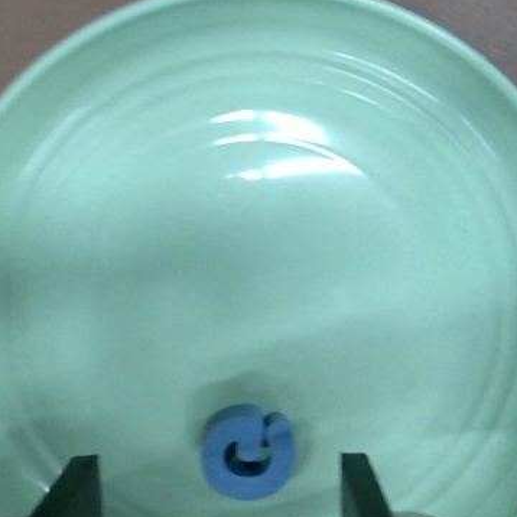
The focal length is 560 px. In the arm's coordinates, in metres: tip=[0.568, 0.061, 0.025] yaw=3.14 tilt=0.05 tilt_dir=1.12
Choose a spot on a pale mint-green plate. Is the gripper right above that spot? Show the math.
Pale mint-green plate: pixel (267, 194)
Going straight down, the gripper lands at: (222, 451)
Error right in the image ~ 0.015 m
Error up in the image ~ 0.081 m
Image right, in the arm's axes = (cos(yaw), sin(yaw)) = (cos(3.14), sin(3.14)) = (-1.000, 0.002)
Image up, in the arm's axes = (-sin(yaw), cos(yaw)) = (-0.002, -1.000)
Move = error right * image right + error up * image up = 0.015 * (-1.000, 0.002) + 0.081 * (-0.002, -1.000) = (-0.015, -0.081) m
Target = tip + move = (0.568, 0.061) + (-0.015, -0.081) = (0.553, -0.020) m
Length of the move = sqrt((-0.015)**2 + (-0.081)**2) = 0.082 m
Lined up (within 0.02 m)? 0.082 >= 0.02, so no
